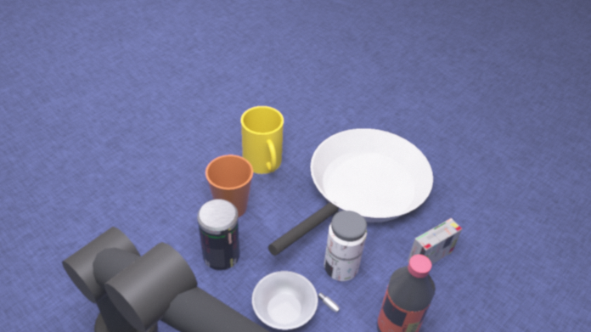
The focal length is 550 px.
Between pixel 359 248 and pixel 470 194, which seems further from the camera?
pixel 470 194

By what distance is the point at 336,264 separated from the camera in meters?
0.929

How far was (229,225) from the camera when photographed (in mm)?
890

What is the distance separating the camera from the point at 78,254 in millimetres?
714

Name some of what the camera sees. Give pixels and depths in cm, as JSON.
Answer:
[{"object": "jar", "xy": [345, 244], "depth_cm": 88.5}, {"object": "cup", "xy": [230, 177], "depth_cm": 105.9}, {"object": "plug", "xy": [329, 302], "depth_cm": 92.1}, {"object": "box", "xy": [436, 241], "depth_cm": 94.6}]

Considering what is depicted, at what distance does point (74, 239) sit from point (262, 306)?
0.370 metres

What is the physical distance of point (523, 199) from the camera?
1120 mm

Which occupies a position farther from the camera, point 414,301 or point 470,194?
point 470,194

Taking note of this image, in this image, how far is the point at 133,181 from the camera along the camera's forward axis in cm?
110.6

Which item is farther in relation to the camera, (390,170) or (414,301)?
(390,170)

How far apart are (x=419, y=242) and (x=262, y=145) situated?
0.351 metres

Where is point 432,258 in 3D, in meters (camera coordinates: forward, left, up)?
(0.980, -0.243, -0.164)

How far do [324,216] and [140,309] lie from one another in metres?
0.471

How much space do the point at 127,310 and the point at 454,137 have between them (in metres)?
0.859

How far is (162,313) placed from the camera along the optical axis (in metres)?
0.618

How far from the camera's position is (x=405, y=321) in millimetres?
827

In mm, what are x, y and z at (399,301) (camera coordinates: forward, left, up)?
(800, -151, -196)

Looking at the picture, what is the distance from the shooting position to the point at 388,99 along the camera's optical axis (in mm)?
1321
